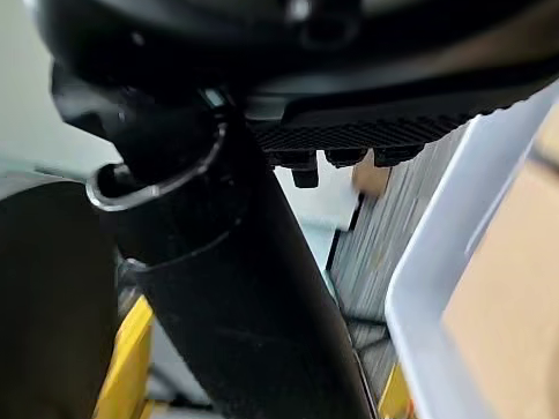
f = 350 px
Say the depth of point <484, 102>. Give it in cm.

~7.0 cm.

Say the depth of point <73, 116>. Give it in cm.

~7.3 cm.

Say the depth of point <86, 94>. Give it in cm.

~6.9 cm.

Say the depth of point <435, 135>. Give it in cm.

~8.9 cm.

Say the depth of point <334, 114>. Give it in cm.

~7.4 cm.

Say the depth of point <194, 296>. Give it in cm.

~7.8 cm.

